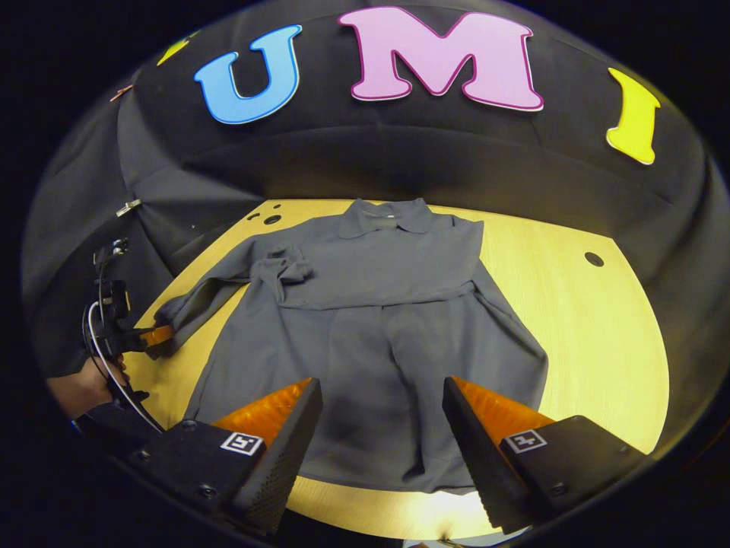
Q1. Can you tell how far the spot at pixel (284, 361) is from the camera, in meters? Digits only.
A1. 0.319

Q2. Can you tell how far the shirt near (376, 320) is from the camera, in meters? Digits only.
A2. 0.348

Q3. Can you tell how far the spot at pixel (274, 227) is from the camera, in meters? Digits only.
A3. 0.632

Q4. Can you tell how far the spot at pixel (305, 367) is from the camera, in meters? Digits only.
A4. 0.310

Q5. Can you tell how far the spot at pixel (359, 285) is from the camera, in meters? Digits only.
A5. 0.411

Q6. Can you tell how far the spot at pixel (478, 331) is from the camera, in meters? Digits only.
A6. 0.306

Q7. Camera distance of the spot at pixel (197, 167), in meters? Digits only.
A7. 0.607

